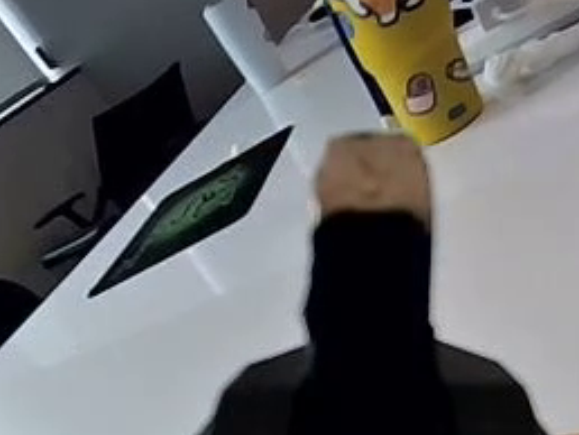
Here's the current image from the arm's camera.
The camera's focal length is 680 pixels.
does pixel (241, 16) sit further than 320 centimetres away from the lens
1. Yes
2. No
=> 2
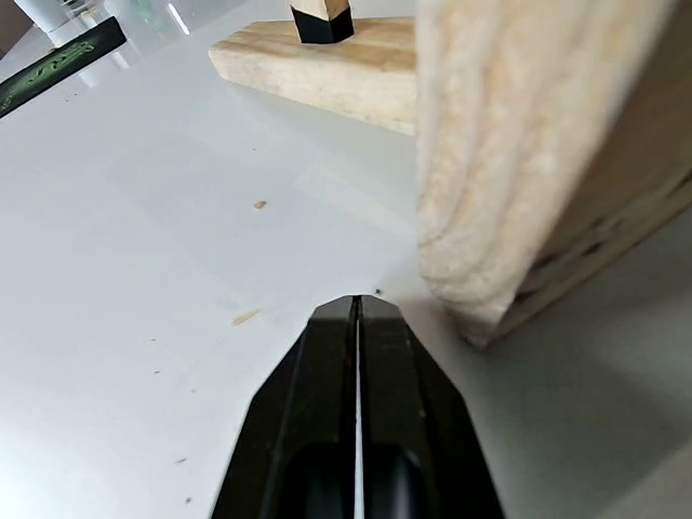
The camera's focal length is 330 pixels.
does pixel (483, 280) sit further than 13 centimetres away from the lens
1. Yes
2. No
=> 2
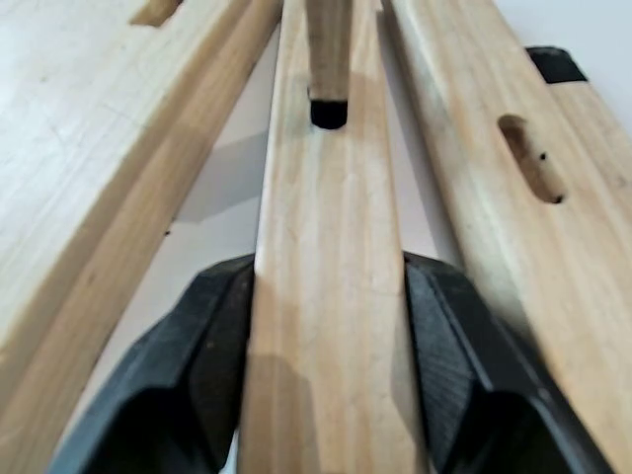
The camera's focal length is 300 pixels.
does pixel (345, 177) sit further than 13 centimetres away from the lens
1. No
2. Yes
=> 1
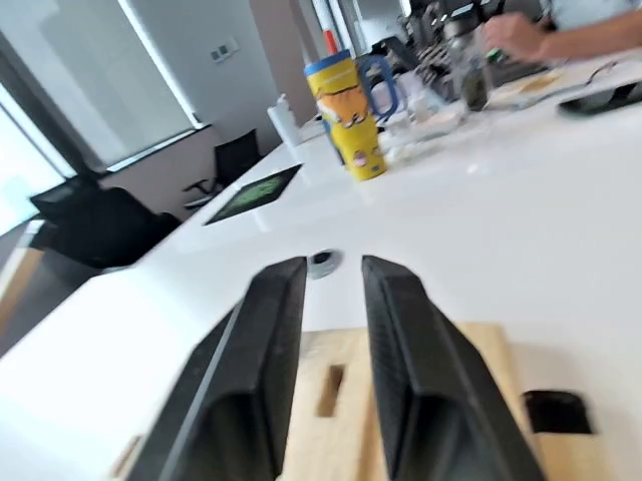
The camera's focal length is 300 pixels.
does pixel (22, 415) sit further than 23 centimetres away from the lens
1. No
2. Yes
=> 2
